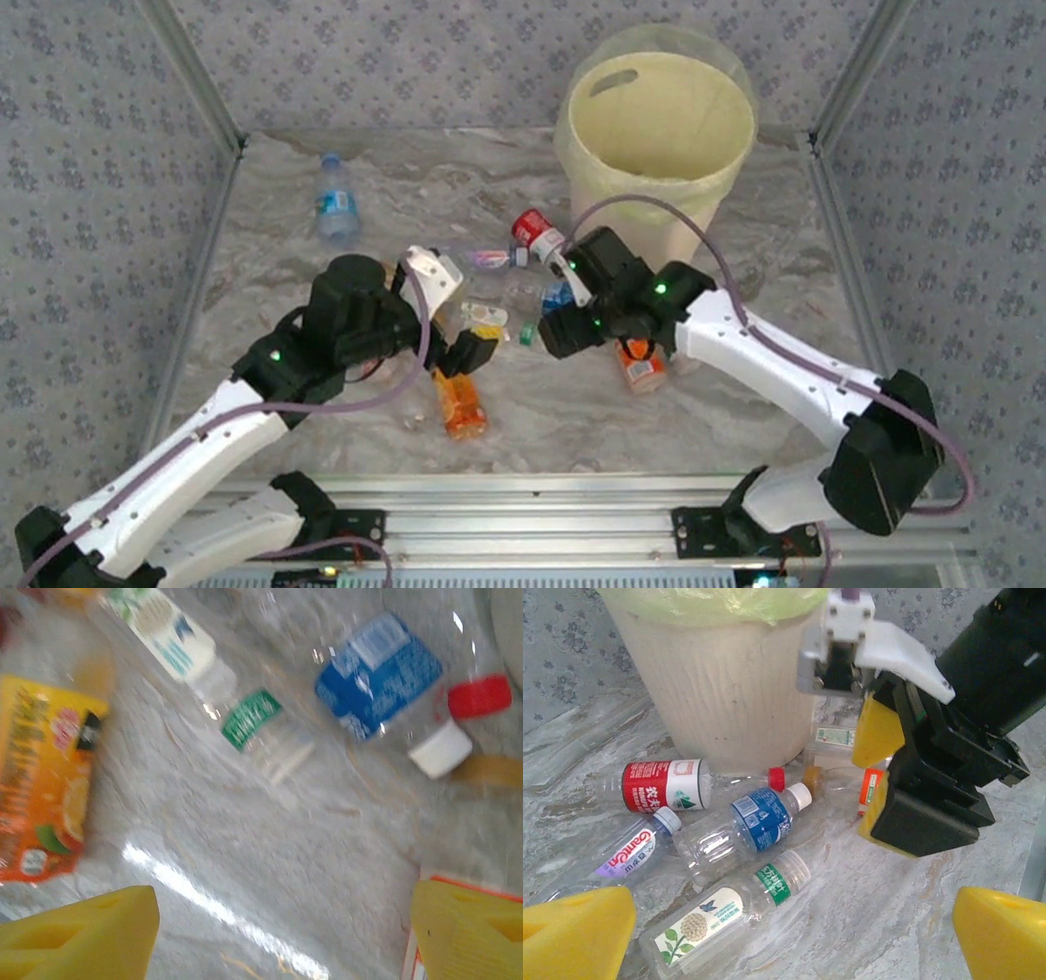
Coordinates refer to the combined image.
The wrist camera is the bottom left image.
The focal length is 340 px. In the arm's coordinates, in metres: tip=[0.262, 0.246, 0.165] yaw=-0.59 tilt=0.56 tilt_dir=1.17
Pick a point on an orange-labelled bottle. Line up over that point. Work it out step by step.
Orange-labelled bottle: at (43, 779)
Spot straight below the gripper: (308, 844)
Gap right in the picture ≈ -0.158 m
Gap up in the picture ≈ 0.045 m
Picture right, in the arm's axes = (cos(yaw), sin(yaw)) = (cos(-0.59), sin(-0.59)) = (0.831, -0.556)
Picture up, in the arm's axes = (-sin(yaw), cos(yaw)) = (0.556, 0.831)
Move = gap right × picture right + gap up × picture up = -0.158 × (0.831, -0.556) + 0.045 × (0.556, 0.831) = (-0.106, 0.125) m
New position = tip + move = (0.262, 0.246) + (-0.106, 0.125) = (0.156, 0.371) m
Length of the move = √((-0.106)² + 0.125²) = 0.164 m
Lined up before moving (within 0.02 m)? 0.164 ≥ 0.02, so no
